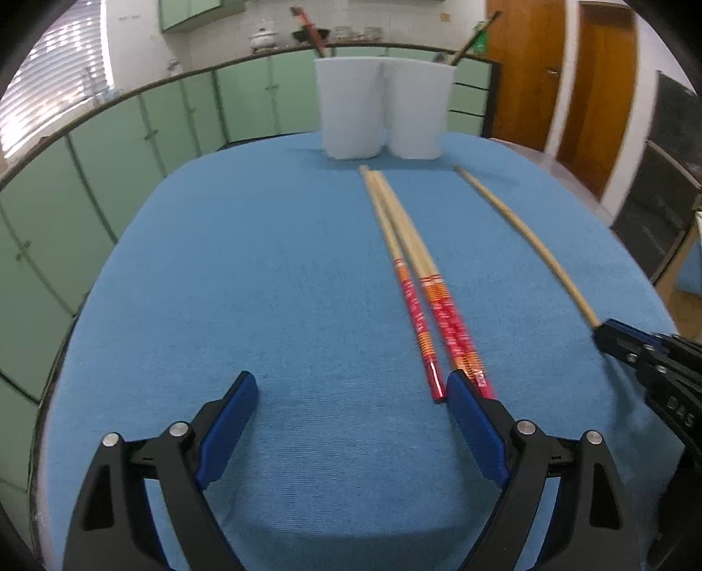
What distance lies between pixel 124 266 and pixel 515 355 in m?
0.303

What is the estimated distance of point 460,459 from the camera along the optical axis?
3.71 inches

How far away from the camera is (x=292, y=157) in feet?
0.948

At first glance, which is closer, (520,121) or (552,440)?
(552,440)

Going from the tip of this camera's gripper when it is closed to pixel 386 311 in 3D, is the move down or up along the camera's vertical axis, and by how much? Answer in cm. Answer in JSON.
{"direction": "up", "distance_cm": 2.8}

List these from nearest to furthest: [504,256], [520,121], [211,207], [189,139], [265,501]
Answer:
1. [265,501]
2. [504,256]
3. [211,207]
4. [189,139]
5. [520,121]

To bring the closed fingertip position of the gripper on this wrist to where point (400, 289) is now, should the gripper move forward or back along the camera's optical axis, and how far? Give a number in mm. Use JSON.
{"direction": "forward", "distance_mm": 25}

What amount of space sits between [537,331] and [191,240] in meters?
0.260

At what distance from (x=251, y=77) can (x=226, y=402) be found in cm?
223.3

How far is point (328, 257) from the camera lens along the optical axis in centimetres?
17.3

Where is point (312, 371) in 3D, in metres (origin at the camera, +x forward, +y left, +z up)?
(0.124, 0.018, -0.035)

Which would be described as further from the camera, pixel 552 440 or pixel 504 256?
pixel 504 256

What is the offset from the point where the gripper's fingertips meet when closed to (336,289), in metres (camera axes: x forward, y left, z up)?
(0.025, 0.008, 0.040)

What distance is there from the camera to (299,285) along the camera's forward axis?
15.8cm

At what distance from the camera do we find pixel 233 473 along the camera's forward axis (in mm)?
91

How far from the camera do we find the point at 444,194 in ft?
0.747

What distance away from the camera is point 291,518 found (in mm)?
80

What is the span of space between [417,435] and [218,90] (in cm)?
239.5

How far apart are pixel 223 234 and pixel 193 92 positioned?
1961mm

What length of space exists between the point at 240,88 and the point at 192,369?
2.241 metres

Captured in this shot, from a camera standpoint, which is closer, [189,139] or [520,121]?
[189,139]

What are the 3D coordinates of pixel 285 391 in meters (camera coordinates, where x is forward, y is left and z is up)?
(0.117, 0.030, -0.043)

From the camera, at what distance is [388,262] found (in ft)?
0.556

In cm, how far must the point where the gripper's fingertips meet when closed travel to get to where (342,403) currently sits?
2.1

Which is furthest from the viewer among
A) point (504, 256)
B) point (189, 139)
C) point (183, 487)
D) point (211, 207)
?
point (189, 139)

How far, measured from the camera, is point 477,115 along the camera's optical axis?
149.9 centimetres

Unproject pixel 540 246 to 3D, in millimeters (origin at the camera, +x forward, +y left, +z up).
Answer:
(180, -158, 43)
